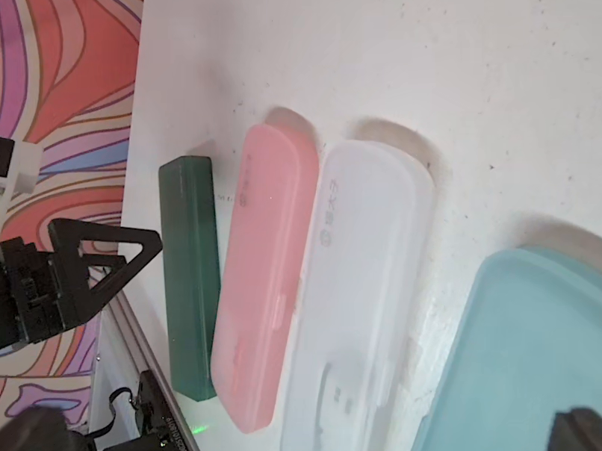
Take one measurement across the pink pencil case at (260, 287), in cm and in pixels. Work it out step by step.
Real size ≈ 21.9 cm
Edges: (239, 429), (285, 128)
Size in the image = sqrt((285 - 239)^2 + (429 - 128)^2) = 304 px
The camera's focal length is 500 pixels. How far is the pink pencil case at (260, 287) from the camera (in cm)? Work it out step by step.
Distance = focal length * real size / size in the image = 500 * 21.9 / 304 = 36.0 cm
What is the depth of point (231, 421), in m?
0.428
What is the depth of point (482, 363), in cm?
21.8
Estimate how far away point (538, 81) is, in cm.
21.0
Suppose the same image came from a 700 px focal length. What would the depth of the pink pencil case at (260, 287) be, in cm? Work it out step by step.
Distance = focal length * real size / size in the image = 700 * 21.9 / 304 = 50.4 cm
